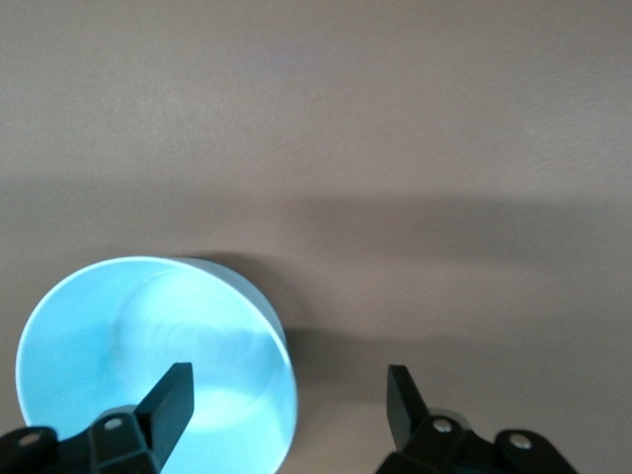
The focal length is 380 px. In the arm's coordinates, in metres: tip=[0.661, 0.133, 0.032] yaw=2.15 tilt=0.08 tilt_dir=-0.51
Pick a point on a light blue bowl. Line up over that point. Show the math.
Light blue bowl: at (128, 316)
Going straight down, the gripper lands at: (293, 377)
Offset right in the image ≈ -0.086 m
Offset up in the image ≈ 0.016 m
Image right, in the arm's axes = (cos(yaw), sin(yaw)) = (cos(2.15), sin(2.15)) = (-0.547, 0.837)
Image up, in the arm's axes = (-sin(yaw), cos(yaw)) = (-0.837, -0.547)
Move = offset right × image right + offset up × image up = -0.086 × (-0.547, 0.837) + 0.016 × (-0.837, -0.547) = (0.034, -0.081) m
New position = tip + move = (0.661, 0.133) + (0.034, -0.081) = (0.695, 0.052) m
Distance to move = √(0.034² + (-0.081)²) = 0.088 m
Lined up before the move (within 0.02 m)? 0.088 ≥ 0.02, so no
